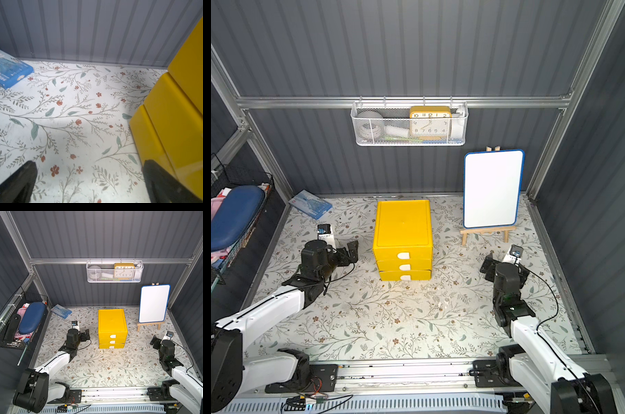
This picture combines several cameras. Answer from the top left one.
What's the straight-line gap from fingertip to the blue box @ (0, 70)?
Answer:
I'd put it at 370 millimeters.
